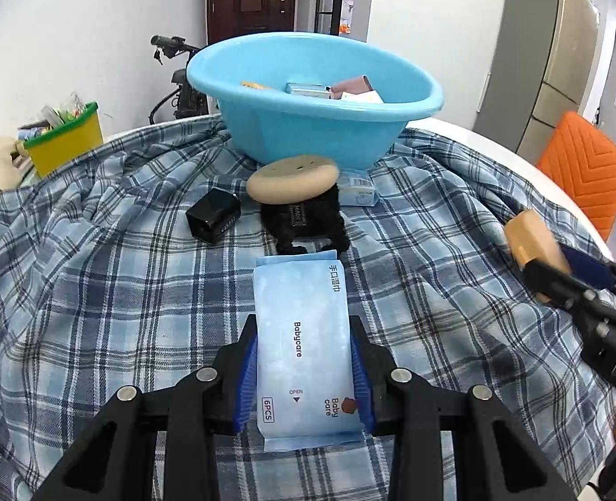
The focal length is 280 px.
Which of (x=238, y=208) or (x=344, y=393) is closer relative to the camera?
(x=344, y=393)

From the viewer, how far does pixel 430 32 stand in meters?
1.108

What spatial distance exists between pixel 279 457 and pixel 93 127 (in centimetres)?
49.3

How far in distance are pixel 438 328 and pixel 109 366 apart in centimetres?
23.8

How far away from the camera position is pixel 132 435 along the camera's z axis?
0.047m

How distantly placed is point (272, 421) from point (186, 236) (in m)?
0.188

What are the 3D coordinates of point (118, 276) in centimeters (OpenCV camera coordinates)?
(-15.2, 2.1, 18.4)

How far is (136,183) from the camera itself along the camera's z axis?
0.287 meters

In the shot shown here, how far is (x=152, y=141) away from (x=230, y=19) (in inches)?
153.26

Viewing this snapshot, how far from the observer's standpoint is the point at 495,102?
1344mm

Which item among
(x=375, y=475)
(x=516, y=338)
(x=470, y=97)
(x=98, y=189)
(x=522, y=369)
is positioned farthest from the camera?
(x=470, y=97)

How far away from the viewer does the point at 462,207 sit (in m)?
0.262

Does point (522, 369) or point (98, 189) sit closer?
point (522, 369)

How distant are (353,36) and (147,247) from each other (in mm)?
1732

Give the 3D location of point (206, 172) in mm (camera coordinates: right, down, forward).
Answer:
(-107, -83, 269)

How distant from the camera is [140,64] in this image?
1085mm

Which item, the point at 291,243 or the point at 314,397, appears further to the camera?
the point at 291,243

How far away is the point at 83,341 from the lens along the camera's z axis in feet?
0.474

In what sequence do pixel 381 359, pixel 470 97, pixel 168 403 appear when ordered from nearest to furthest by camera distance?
pixel 168 403 → pixel 381 359 → pixel 470 97

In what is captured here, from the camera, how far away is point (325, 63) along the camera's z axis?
380mm

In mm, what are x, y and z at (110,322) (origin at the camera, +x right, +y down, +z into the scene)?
(-149, 55, 164)

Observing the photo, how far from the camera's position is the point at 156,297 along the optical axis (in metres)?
0.190

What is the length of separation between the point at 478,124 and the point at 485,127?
0.075m
